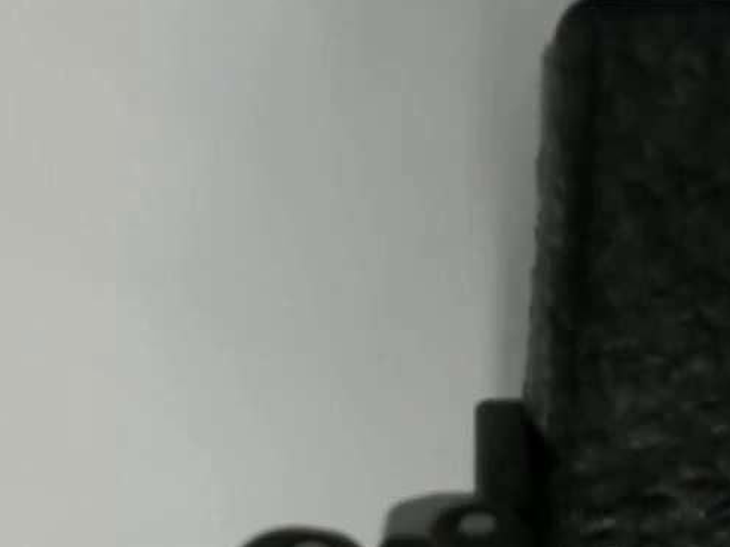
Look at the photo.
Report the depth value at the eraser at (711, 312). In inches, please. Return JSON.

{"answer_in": 5.6}

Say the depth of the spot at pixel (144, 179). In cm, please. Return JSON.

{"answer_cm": 24.1}

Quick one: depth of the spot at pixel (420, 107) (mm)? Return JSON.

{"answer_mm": 240}

